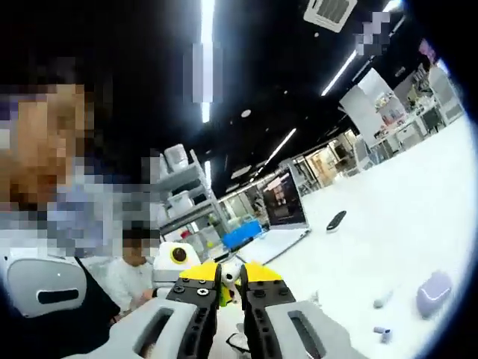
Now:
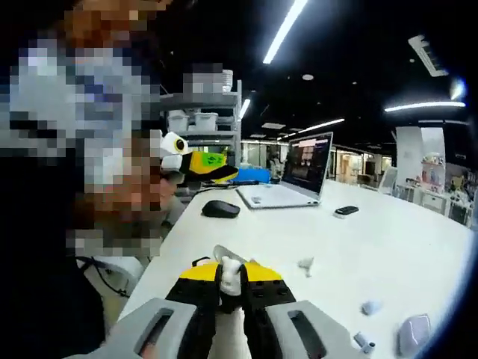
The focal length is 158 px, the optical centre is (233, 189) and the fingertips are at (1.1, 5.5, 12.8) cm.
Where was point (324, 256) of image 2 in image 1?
[330, 280]
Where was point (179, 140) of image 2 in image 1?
[176, 248]
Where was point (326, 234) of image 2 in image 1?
[326, 257]
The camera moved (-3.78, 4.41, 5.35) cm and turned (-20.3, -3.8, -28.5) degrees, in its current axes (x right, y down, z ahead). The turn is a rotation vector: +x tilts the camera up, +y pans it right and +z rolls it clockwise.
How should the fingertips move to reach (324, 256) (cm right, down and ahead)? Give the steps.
In image 1: (330, 280)
Lens distortion: too large to triangulate
Estimated depth ≈ 20.9 cm
Right of the camera ≈ 15.0 cm
Down from the camera ≈ 11.0 cm
Offset = (right, down, depth) - fingertips = (15.0, 11.0, 20.9) - (1.1, 5.5, 12.8) = (13.9, 5.5, 8.1) cm
If I closed now, would that point be between the fingertips? no
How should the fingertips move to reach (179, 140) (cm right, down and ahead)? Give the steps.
In image 1: (176, 248)
Lens distortion: too large to triangulate
Estimated depth ≈ 28.8 cm
Right of the camera ≈ -10.6 cm
Down from the camera ≈ -9.7 cm
Offset = (right, down, depth) - fingertips = (-10.6, -9.7, 28.8) - (1.1, 5.5, 12.8) = (-11.7, -15.2, 16.0) cm
If I closed now, would that point be between the fingertips? no
